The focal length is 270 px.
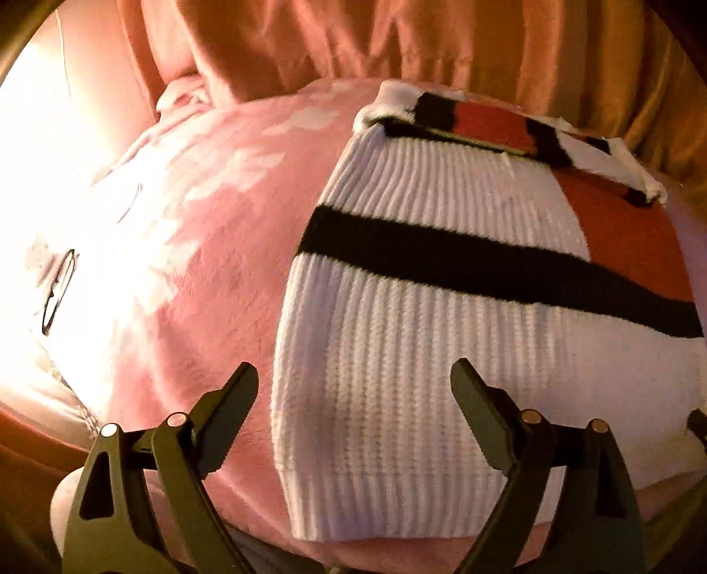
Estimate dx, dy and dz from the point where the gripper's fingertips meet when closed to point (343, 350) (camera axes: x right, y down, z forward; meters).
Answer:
(-0.004, 0.001, 0.018)

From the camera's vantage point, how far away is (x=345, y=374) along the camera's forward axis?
14.1 cm

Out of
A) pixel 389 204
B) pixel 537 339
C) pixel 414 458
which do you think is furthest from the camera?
pixel 389 204

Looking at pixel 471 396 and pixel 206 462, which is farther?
pixel 471 396

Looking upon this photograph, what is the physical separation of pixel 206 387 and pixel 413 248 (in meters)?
0.162

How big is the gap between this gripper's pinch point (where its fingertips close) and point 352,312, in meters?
0.036

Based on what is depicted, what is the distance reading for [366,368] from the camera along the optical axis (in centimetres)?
14.2

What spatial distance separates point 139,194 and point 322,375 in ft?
1.231

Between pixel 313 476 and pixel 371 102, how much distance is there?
0.466 meters

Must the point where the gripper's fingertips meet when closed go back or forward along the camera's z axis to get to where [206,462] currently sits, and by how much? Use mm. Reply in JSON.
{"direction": "back", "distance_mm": 71}

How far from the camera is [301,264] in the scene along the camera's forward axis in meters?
0.173

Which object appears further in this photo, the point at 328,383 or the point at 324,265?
the point at 324,265

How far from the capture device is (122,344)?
0.528ft

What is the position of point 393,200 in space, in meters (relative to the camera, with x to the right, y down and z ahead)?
(0.035, -0.069, 0.207)

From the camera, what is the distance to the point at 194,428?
0.211 feet

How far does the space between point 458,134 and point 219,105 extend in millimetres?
446

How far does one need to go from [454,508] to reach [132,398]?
21.5cm

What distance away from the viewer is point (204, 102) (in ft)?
1.344

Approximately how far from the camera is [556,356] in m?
0.129

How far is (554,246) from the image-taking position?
174 millimetres

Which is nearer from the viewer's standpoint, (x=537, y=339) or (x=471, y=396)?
(x=471, y=396)

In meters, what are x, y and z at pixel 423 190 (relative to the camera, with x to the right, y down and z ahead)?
(0.061, -0.081, 0.214)

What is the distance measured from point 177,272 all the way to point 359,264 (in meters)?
0.153

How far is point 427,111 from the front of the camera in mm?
267

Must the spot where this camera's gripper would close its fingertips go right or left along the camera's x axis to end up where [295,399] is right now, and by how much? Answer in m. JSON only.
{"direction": "left", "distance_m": 0.028}

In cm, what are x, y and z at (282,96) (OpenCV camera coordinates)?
(-13.1, -36.7, 42.1)

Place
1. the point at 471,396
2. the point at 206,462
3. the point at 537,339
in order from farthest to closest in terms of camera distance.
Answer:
the point at 537,339 → the point at 471,396 → the point at 206,462
